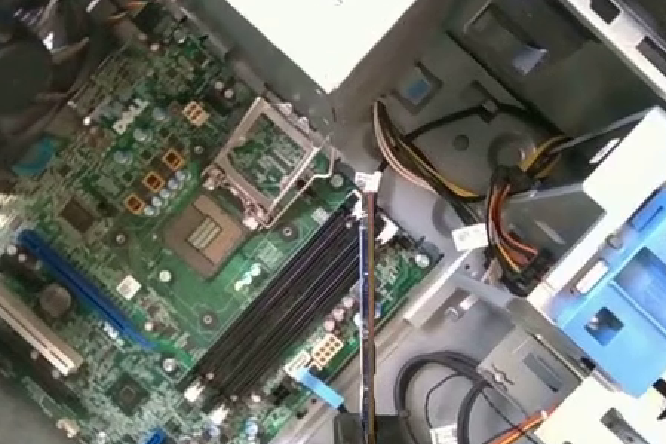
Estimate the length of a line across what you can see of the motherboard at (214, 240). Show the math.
Physical size ~ 24.8 cm
Edge pixels: (49, 416), (315, 134)
Apparent size = sqrt((315 - 49)**2 + (416 - 134)**2) = 388 px
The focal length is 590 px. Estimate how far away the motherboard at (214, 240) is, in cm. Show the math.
Depth = focal length * physical size / apparent size = 590 * 24.8 / 388 = 37.7 cm
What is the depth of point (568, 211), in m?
0.251
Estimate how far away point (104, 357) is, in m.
0.374
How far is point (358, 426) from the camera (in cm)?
16.2
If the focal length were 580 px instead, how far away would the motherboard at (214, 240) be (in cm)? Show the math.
Depth = focal length * physical size / apparent size = 580 * 24.8 / 388 = 37.1 cm
